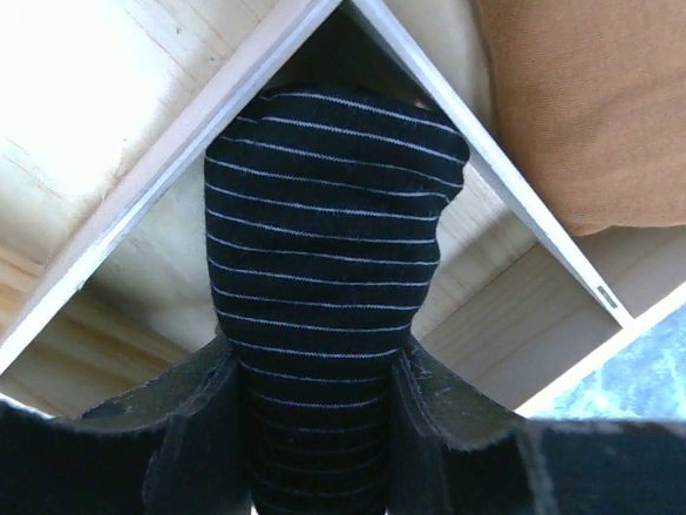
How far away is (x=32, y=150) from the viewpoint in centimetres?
12.8

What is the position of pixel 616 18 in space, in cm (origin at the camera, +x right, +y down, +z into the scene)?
(5.3, -4.7, 9.8)

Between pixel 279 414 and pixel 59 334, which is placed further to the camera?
pixel 59 334

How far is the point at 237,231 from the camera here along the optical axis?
0.098 metres

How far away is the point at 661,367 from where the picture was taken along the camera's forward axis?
0.710ft

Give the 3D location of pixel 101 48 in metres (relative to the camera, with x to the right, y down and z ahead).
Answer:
(-0.057, -0.049, 0.119)

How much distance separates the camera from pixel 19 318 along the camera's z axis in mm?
109

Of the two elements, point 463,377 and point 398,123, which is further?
point 463,377

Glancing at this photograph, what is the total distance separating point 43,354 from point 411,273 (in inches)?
3.57

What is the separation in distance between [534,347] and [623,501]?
0.121m

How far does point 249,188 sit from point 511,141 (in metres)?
0.069

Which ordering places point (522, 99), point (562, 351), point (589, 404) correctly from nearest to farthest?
1. point (522, 99)
2. point (562, 351)
3. point (589, 404)

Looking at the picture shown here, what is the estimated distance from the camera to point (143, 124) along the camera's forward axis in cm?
12.9

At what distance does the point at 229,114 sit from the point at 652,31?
83 millimetres

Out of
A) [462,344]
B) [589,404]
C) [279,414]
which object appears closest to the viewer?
[279,414]

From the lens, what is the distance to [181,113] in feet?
0.415

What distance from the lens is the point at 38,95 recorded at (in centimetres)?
12.2

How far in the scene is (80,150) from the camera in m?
0.130

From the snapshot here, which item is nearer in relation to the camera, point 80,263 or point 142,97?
point 80,263

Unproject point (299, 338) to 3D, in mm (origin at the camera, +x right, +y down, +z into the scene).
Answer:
(-9, 16, 102)

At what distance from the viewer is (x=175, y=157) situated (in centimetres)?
9.0

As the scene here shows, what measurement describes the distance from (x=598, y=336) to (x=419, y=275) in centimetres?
6.2

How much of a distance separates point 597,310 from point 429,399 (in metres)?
0.076
